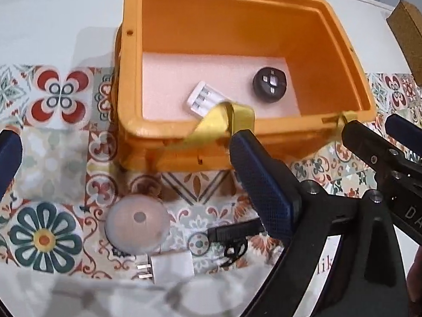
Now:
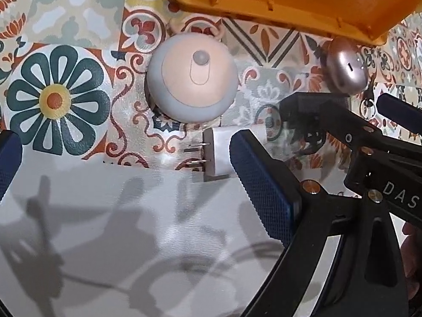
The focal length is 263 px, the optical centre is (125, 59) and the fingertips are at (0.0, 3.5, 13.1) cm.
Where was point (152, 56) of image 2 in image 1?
[109, 210]
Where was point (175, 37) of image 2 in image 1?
[122, 199]
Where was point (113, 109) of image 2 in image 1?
[85, 245]
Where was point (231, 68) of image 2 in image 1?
[163, 218]
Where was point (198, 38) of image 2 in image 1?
[139, 199]
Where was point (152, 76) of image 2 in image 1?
[108, 227]
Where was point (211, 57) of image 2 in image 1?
[147, 215]
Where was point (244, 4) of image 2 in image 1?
[177, 164]
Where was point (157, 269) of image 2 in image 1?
out of view
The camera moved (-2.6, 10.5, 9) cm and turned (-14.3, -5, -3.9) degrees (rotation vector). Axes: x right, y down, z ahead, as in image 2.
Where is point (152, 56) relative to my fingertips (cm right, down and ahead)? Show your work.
Match in image 1: (109, 210)
Lens distortion: too large to triangulate
Depth by eye ~ 20.1 cm
Right of the camera = (x - centre x) * depth / focal length = (152 - 125) * 20.1 / 263 = 2.1 cm
Down from the camera = (y - centre y) * depth / focal length = (56 - 59) * 20.1 / 263 = -0.2 cm
Offset = (right, down, depth) - fingertips = (2.1, -0.2, 20.1) - (0.0, 3.5, 13.1) = (2.1, -3.7, 7.0) cm
If I closed now, would that point be between the fingertips? no
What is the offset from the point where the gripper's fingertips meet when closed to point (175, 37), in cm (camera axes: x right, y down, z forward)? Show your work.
Match in image 1: (122, 199)
Lens distortion: too large to triangulate
Depth by eye ~ 20.1 cm
Right of the camera = (x - centre x) * depth / focal length = (175 - 125) * 20.1 / 263 = 3.8 cm
Down from the camera = (y - centre y) * depth / focal length = (37 - 59) * 20.1 / 263 = -1.7 cm
Offset = (right, down, depth) - fingertips = (3.8, -1.7, 20.1) - (0.0, 3.5, 13.1) = (3.8, -5.2, 7.0) cm
If I closed now, would that point be between the fingertips? no
